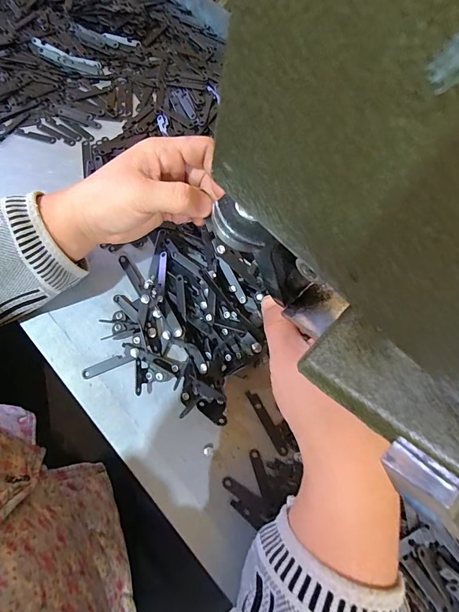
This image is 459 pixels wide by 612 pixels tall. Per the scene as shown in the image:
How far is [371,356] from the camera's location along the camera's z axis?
0.486 feet

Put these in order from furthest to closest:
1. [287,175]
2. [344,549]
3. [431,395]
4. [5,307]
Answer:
[5,307] > [344,549] > [431,395] > [287,175]

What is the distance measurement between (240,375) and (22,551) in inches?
7.48

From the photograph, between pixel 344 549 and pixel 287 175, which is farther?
pixel 344 549

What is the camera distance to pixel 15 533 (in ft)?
0.799

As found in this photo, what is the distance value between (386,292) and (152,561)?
1.498 feet

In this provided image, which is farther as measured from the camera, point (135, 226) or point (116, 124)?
point (116, 124)

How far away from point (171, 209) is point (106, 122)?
8.72 inches

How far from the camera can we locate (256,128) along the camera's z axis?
69 millimetres

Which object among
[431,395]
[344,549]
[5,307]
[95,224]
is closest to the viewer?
[431,395]

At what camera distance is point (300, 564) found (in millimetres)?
201

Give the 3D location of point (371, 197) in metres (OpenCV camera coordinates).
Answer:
(0.024, -0.019, 0.062)

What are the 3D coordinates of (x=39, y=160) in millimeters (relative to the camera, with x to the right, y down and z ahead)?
(-209, -160, 347)

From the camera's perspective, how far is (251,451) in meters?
0.312

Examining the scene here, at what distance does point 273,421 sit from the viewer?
32.0 centimetres

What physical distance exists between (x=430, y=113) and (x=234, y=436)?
0.974 feet

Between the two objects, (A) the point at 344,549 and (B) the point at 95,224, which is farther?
(B) the point at 95,224

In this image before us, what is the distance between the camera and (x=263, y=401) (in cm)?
32.2

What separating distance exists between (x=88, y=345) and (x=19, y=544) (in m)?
0.137

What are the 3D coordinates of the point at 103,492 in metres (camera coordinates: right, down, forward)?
(-0.139, 0.195, 0.404)

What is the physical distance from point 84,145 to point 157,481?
33.3cm

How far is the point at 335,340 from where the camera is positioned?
0.531 feet

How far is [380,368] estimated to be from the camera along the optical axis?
0.143m
